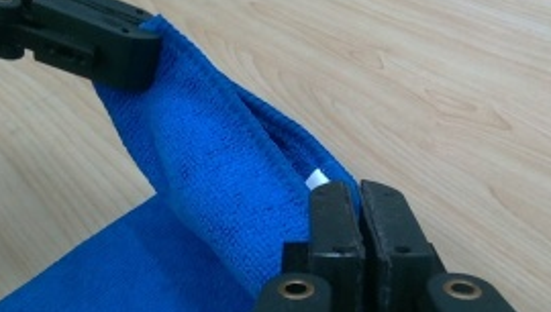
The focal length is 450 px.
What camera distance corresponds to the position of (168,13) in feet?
1.376

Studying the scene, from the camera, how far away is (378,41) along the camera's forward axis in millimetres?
342

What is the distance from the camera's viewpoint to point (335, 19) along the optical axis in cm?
37.3

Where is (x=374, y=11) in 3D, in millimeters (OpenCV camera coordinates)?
(83, -120, 374)

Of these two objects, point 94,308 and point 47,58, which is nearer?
point 47,58

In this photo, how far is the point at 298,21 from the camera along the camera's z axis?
38.0 centimetres

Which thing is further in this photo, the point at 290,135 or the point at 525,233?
the point at 525,233

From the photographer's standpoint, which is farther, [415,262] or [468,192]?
[468,192]

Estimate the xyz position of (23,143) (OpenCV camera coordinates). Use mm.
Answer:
(-169, -7, 315)

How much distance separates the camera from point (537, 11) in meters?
0.342

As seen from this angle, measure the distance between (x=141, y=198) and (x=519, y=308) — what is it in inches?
8.07

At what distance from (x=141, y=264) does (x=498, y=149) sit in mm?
205

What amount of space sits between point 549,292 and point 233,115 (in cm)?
15.9

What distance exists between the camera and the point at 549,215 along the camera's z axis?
212 millimetres

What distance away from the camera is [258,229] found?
4.40 inches

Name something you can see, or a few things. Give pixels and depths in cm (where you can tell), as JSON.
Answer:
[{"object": "small white tag", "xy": [317, 180]}, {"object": "blue cloth", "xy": [196, 164], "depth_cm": 14.5}]

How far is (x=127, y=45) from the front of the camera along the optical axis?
15.4cm

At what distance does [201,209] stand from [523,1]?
0.347m
